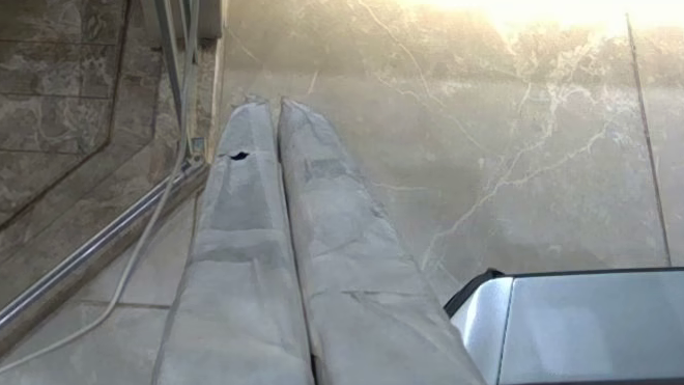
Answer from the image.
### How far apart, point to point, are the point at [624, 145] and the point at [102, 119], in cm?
About 60.0 cm.

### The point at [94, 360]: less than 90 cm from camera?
Yes.

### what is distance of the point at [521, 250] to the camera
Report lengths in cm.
About 77.6 cm.

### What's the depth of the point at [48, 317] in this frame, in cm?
About 65.0 cm.

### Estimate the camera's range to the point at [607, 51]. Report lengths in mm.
About 889 mm.

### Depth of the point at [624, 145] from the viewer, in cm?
About 84.5 cm.

